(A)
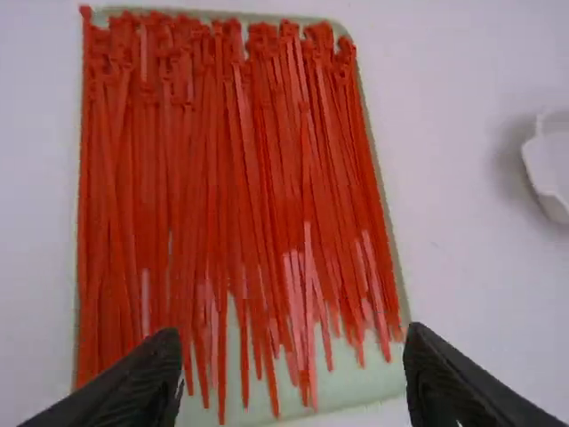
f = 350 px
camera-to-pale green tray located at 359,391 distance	28 centimetres
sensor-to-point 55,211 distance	27 centimetres
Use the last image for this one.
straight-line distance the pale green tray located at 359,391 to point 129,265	21 centimetres
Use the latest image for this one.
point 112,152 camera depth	29 centimetres
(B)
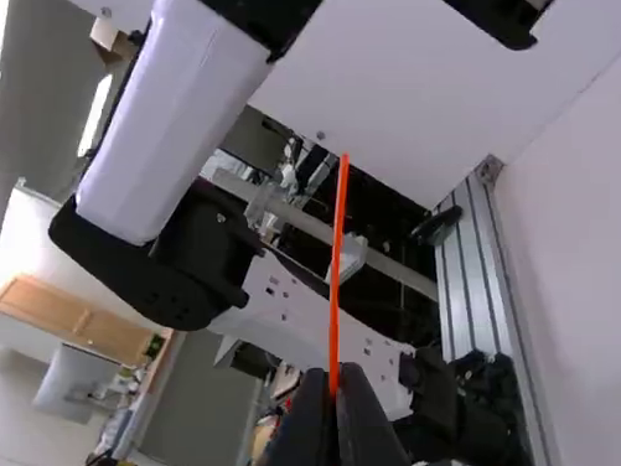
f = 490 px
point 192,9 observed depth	20 centimetres
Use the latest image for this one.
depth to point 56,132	412 centimetres
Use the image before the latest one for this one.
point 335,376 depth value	28 centimetres
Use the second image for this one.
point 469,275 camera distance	71 centimetres
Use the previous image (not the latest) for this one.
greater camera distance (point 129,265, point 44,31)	Point 44,31
